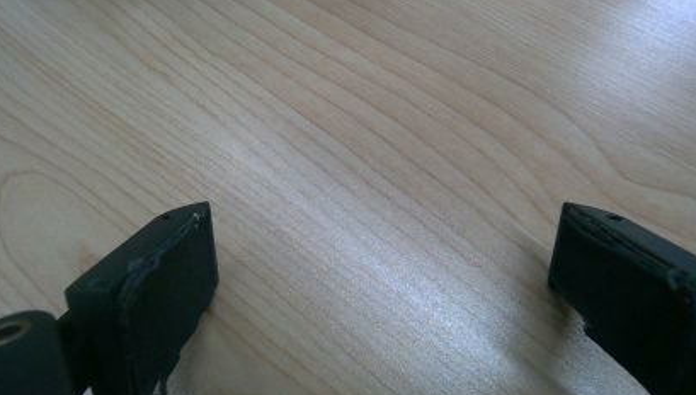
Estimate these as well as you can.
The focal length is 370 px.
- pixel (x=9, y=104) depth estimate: 0.129 meters.
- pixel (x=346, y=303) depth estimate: 0.097 meters.
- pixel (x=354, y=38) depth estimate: 0.142 meters.
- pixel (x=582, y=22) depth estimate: 0.145 meters.
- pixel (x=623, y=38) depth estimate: 0.141 meters.
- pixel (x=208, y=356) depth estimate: 0.091 meters.
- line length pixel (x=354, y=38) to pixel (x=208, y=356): 0.119 meters.
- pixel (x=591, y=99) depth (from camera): 0.127 meters.
